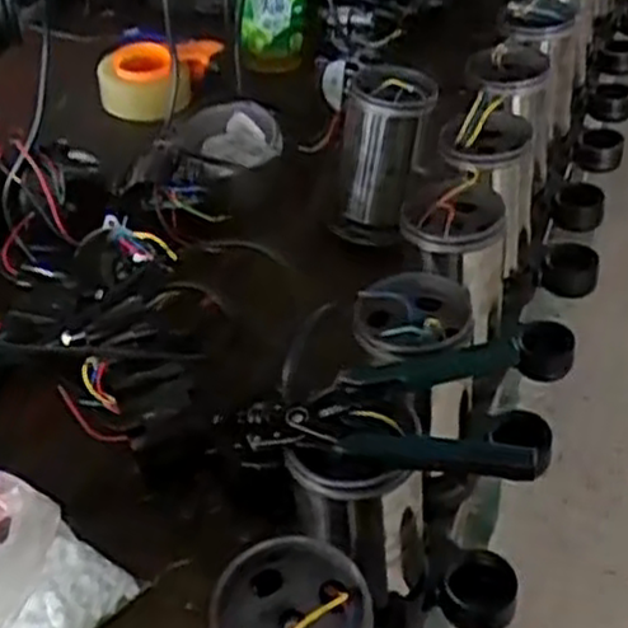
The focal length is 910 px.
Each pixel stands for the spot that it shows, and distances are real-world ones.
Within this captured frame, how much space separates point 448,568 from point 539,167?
49.6 cm

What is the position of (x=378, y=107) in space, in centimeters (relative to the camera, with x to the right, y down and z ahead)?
(6.1, -19.7, 87.3)

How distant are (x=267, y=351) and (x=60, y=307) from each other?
7.66 inches

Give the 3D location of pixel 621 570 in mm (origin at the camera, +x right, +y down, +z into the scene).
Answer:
(528, 441, 1583)

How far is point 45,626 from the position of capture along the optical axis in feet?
2.079

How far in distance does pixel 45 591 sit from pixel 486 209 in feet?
1.532

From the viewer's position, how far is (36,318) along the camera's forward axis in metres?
0.820

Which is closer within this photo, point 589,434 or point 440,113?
point 440,113

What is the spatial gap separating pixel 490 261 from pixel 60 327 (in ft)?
1.255

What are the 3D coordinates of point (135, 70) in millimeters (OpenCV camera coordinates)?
(-224, -305, 1140)

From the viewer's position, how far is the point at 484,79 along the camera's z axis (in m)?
0.898

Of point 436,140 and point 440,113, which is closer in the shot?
point 436,140

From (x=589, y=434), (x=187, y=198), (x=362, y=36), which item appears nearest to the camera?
(x=187, y=198)

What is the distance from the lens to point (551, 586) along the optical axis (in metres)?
1.530

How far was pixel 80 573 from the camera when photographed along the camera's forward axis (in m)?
0.666

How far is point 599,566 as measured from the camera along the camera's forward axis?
1579 mm

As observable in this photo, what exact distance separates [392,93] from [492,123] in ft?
0.333

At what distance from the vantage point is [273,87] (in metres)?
1.259

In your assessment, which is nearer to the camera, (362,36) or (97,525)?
(97,525)

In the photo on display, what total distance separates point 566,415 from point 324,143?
89.0cm

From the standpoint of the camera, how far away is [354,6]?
1202mm

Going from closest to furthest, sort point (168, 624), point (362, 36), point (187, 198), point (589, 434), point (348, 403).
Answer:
point (348, 403)
point (168, 624)
point (187, 198)
point (362, 36)
point (589, 434)

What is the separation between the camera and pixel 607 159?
1064mm
